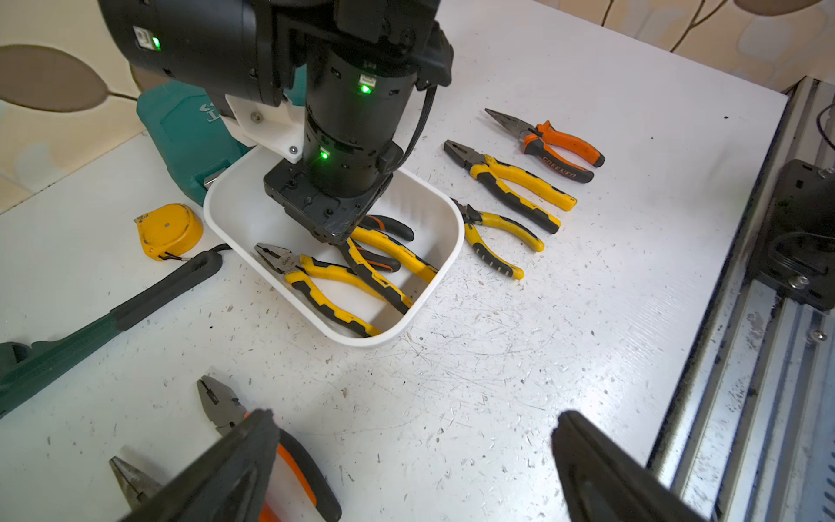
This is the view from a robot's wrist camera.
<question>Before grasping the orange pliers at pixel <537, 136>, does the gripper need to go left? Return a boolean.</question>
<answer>false</answer>
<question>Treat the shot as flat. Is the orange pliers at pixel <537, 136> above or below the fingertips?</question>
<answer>above</answer>
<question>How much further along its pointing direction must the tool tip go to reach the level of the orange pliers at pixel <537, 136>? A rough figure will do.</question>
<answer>around 0.34 m</answer>
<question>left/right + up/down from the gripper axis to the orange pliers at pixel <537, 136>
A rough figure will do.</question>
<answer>0.16 m to the right, then 0.05 m up</answer>
